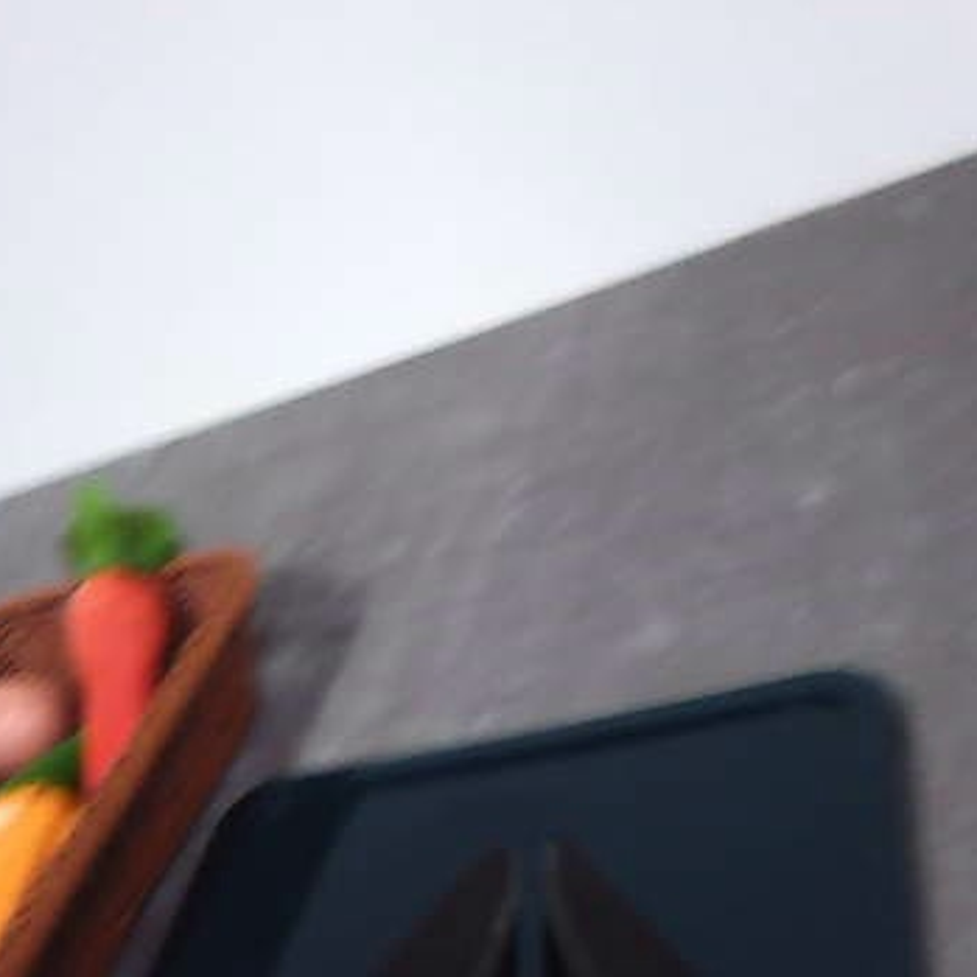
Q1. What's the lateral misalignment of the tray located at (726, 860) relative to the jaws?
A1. right: 2.4 inches

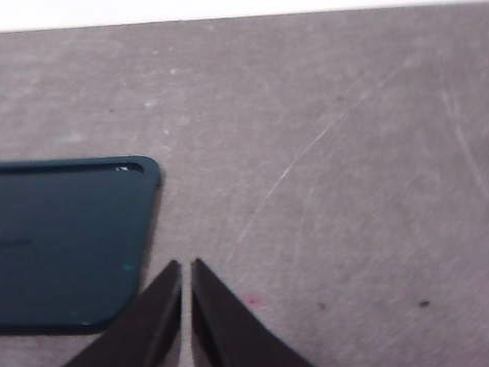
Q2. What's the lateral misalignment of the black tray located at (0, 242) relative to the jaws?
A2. left: 5.0 inches

